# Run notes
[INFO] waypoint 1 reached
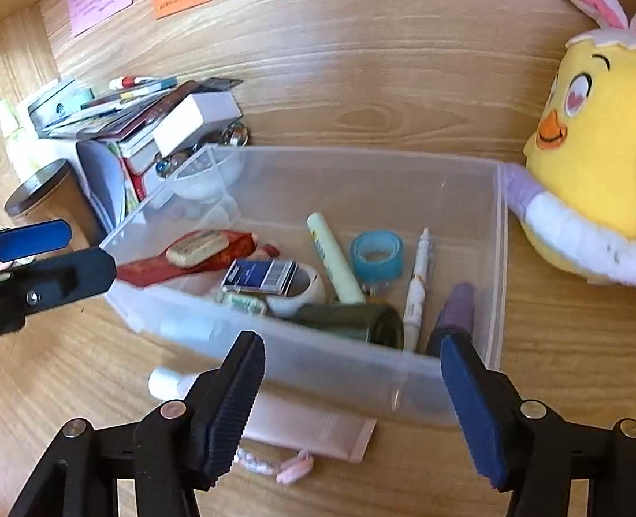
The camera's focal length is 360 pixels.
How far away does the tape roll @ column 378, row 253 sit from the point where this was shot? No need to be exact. 26 cm
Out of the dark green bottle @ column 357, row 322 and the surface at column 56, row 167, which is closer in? The dark green bottle @ column 357, row 322
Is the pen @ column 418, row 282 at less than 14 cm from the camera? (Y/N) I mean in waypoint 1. N
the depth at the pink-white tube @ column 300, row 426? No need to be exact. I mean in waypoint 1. 17 cm
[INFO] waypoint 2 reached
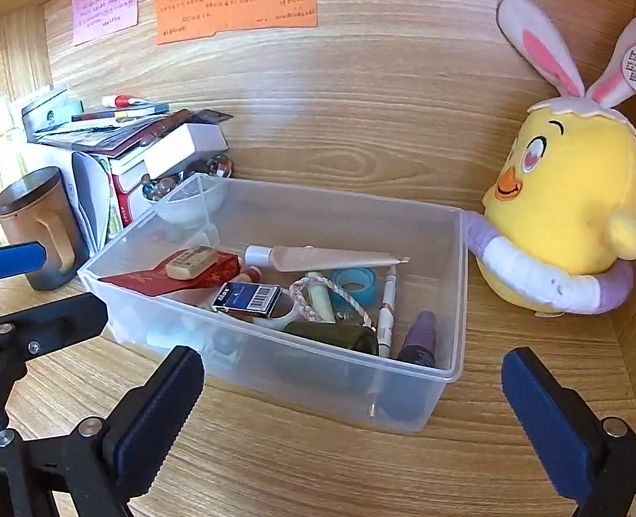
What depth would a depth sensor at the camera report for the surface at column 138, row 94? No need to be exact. 40 cm
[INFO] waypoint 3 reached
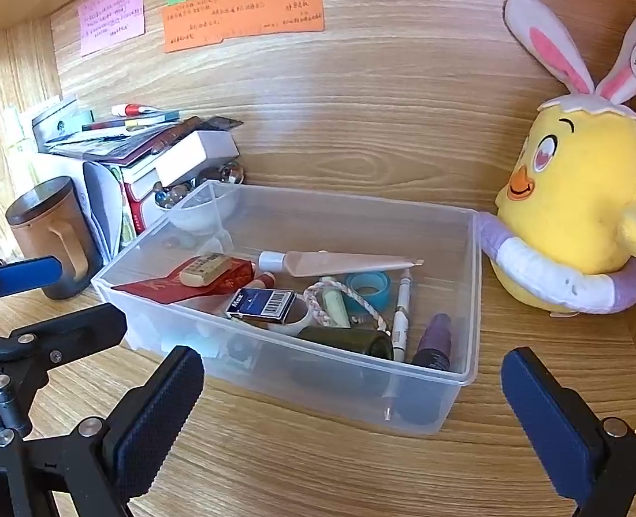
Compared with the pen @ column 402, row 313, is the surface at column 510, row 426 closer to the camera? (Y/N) Y
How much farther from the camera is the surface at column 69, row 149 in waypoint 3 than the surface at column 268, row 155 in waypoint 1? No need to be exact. 5 cm
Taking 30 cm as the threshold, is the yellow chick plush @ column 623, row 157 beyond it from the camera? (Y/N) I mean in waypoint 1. N
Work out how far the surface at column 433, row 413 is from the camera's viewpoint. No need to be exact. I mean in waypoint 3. 18 cm
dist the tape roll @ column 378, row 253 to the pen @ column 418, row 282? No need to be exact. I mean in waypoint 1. 4 cm
